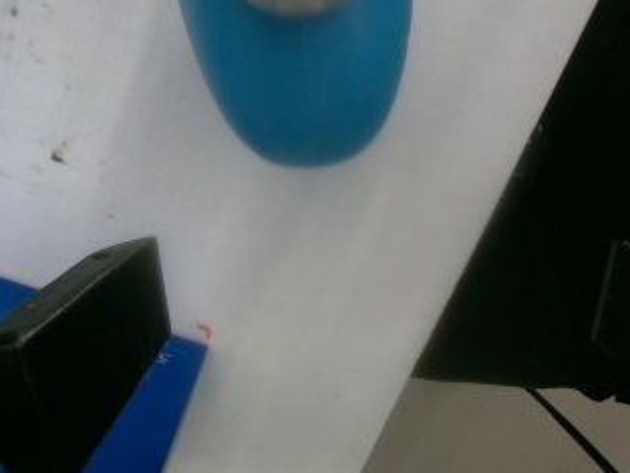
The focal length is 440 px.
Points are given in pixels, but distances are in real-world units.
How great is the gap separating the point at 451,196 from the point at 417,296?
0.071m

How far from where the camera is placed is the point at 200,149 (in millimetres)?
259

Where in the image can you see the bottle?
[306,91]

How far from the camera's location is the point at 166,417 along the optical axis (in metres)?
0.225

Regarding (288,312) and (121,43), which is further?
(288,312)

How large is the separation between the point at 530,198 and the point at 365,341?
0.181 metres

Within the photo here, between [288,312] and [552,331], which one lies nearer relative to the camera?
[288,312]

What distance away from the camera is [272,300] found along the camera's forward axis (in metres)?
0.287

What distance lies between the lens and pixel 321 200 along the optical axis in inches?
10.60

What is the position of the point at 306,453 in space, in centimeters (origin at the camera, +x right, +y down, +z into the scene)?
(-0.6, 16.2, 32.4)

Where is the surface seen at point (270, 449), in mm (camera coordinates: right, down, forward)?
(-32, 157, 321)

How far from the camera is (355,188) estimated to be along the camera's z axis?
0.878 ft

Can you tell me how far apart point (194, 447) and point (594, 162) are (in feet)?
1.262

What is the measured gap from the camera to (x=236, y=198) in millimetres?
267

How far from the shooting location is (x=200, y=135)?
0.841 ft

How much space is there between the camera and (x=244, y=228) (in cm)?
27.3

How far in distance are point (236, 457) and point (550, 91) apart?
0.326 m

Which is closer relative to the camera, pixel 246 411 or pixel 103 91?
pixel 103 91
